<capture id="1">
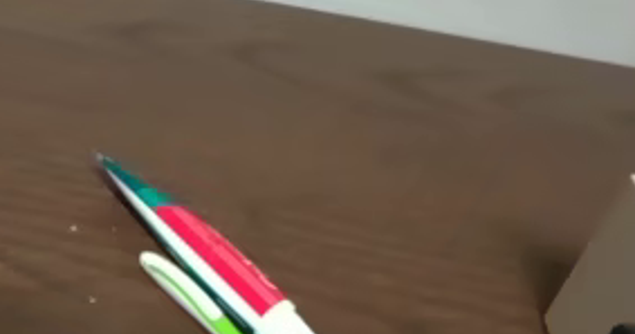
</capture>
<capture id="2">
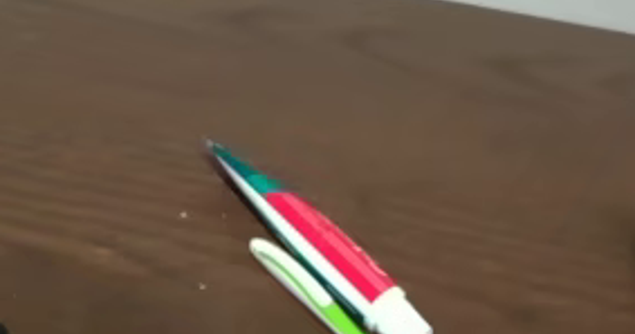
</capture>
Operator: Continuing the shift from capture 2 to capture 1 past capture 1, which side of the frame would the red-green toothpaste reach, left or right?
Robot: left
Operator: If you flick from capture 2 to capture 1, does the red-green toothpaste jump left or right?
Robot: left
